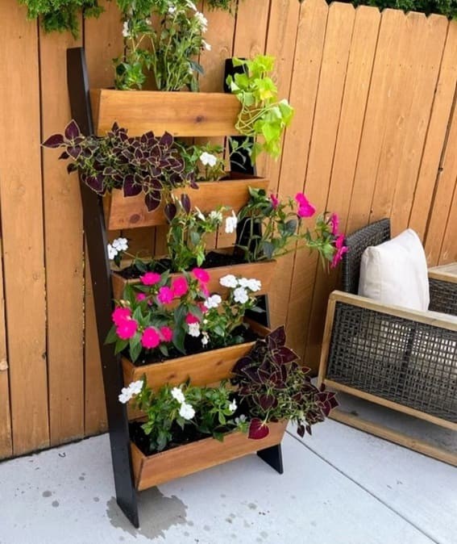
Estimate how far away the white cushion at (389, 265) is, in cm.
229.3
